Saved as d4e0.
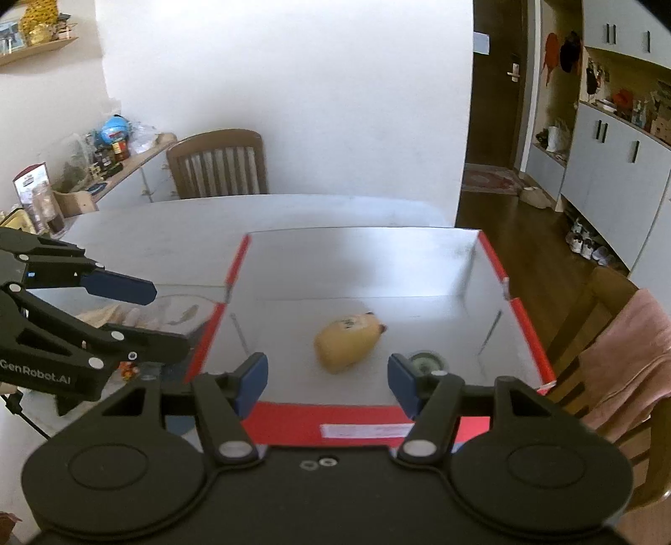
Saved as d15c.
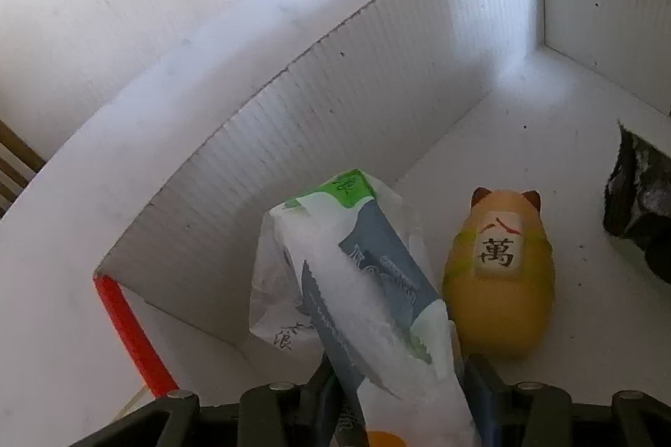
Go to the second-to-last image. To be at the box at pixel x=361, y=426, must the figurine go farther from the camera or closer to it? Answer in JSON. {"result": "closer"}
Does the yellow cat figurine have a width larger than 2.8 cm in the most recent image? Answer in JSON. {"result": true}
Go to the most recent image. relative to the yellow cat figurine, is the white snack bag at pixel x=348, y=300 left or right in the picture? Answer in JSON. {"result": "left"}
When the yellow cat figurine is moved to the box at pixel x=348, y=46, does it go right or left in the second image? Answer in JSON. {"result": "left"}
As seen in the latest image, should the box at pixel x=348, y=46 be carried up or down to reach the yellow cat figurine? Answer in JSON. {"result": "down"}
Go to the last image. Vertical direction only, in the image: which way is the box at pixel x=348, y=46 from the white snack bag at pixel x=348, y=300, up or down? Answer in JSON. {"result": "up"}
